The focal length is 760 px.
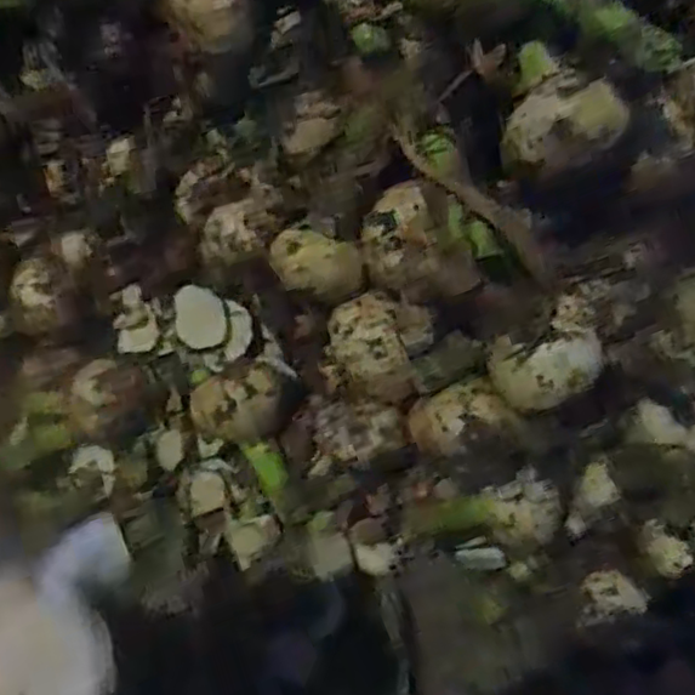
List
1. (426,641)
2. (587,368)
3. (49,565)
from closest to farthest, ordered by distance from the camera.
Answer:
(49,565) < (587,368) < (426,641)

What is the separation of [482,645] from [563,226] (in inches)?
9.75

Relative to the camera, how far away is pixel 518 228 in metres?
0.354

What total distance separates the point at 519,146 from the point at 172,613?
329 millimetres

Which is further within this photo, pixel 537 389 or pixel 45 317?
pixel 45 317

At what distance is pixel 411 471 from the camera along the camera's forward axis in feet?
1.351

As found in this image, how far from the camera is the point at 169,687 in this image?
44.0 cm

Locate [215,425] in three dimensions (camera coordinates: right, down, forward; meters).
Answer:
(-0.076, 0.044, 0.434)

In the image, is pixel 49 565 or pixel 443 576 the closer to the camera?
pixel 49 565

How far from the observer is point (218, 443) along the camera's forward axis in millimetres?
474

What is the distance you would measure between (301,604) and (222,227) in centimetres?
22.7

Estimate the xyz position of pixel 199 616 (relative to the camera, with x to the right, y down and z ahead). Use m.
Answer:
(-0.088, 0.160, 0.452)

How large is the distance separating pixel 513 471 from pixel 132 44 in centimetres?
30.3

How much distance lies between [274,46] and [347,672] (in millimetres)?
345

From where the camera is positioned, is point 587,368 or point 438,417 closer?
point 587,368

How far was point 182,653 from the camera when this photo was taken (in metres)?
0.447

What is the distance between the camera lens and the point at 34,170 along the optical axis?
481 mm

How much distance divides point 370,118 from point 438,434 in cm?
15.4

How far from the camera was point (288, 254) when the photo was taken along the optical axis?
1.222ft

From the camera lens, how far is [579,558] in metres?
0.443

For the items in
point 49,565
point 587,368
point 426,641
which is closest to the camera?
point 49,565

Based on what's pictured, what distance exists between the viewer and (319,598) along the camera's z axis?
1.487ft

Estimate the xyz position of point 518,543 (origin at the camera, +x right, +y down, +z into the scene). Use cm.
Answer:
(9.6, 11.0, 42.3)
